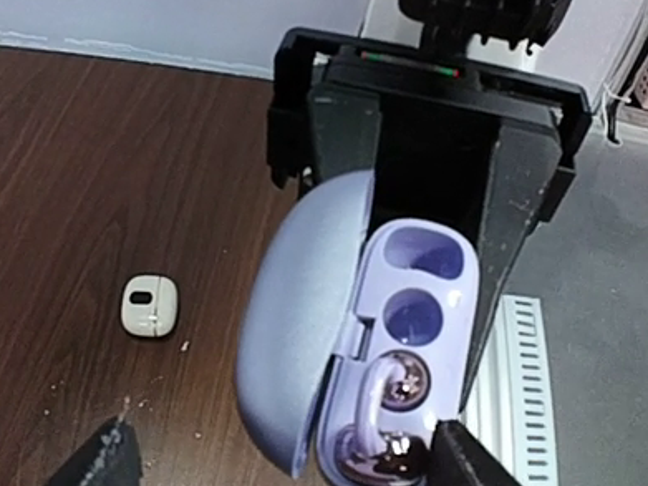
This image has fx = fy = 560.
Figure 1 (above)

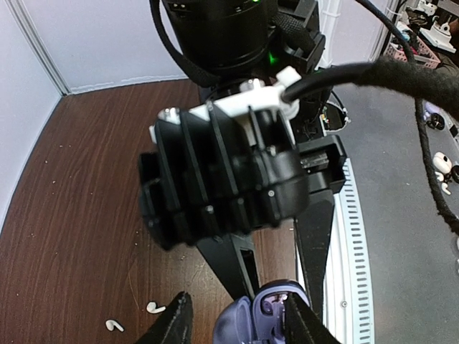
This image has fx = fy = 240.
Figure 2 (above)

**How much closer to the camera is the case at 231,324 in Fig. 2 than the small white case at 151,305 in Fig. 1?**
0.339 m

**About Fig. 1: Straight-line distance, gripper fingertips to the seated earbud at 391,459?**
about 0.021 m

